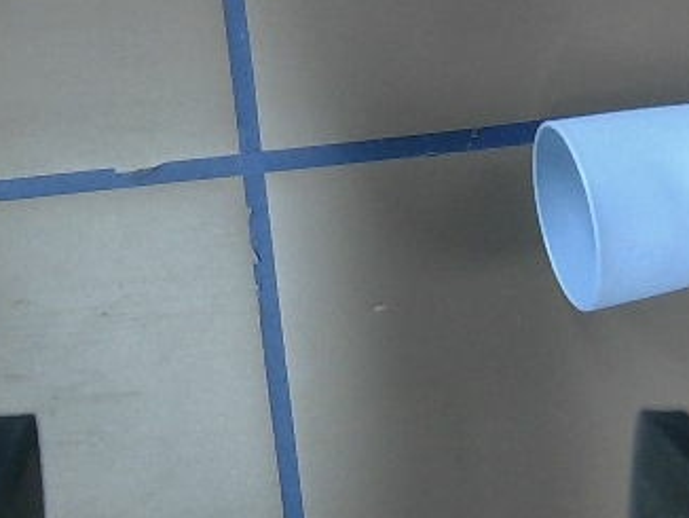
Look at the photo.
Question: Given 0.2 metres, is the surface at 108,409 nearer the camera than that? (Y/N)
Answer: N

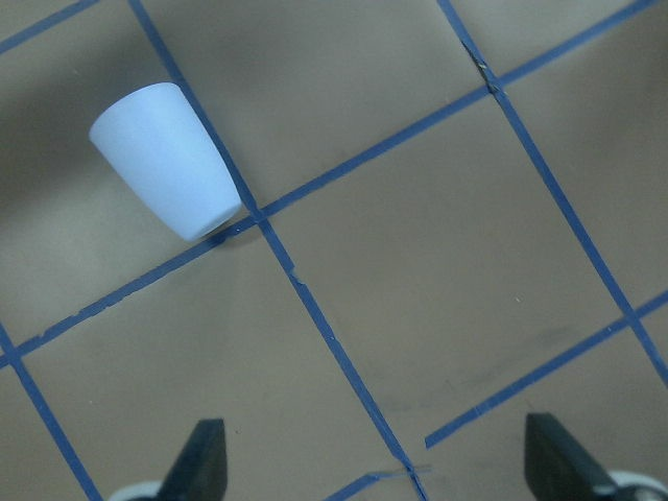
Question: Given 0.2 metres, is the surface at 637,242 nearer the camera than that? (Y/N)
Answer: N

